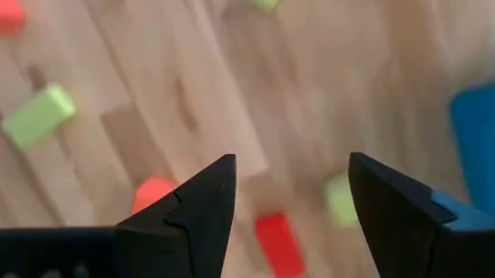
[request] Working leftmost-first in the camera view, which should be grasped before the other, the yellow-green block at <37, 118> or the yellow-green cube at <338, 190>? Format: JSON
[reply] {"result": "the yellow-green block"}
[request] If an object at the centre and the yellow-green block at <37, 118> were listed from right to left, would the yellow-green block at <37, 118> be listed before or after the centre object? Format: JSON
[reply] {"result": "after"}
[request] With sorted(objs, key=lambda o: -o.x), would the yellow-green cube at <338, 190> appear after or before a detection at the image's centre column? Format: JSON
[reply] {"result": "before"}
